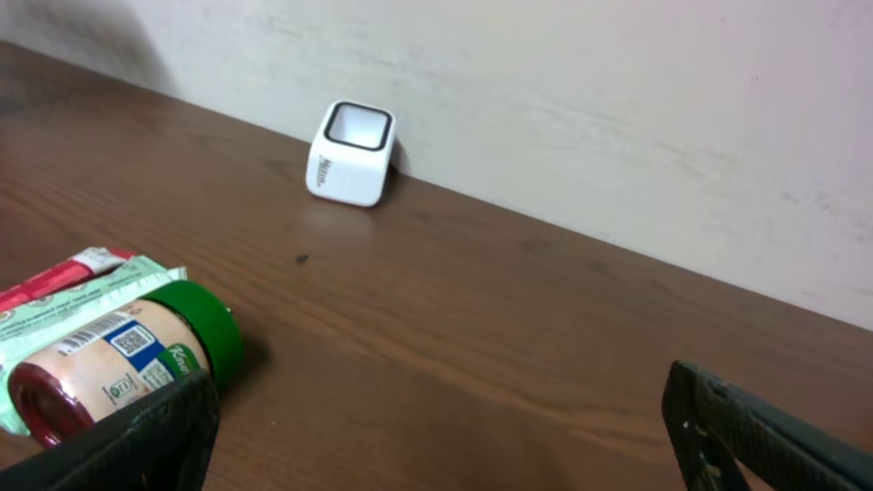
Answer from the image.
> How far forward, along the gripper's axis, is the jar from the tips of the jaws? Use centimeters. Format: JSON
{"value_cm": 10.9}
> Where does the jar sit laterally compared with the fingertips? Use centimeters. Format: JSON Count left as positive.
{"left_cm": 13.3}
